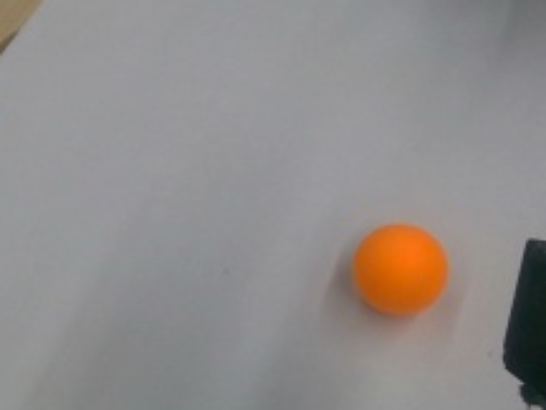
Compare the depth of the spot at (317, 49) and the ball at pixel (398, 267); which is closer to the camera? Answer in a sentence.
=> It looks like the ball at pixel (398, 267) is nearer.
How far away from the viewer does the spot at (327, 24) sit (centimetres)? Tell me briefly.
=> Roughly 37.6 centimeters.
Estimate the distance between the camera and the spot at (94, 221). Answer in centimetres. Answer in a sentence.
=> I'd say 31.5 centimeters.
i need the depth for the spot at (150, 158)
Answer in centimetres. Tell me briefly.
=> Around 33.5 centimeters.
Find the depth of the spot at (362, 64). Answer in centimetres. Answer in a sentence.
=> It's roughly 35.2 centimeters from the lens.
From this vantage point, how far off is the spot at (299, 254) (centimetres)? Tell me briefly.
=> Depth: 28.9 centimeters.
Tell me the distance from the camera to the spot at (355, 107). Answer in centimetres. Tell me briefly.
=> Around 33.5 centimeters.
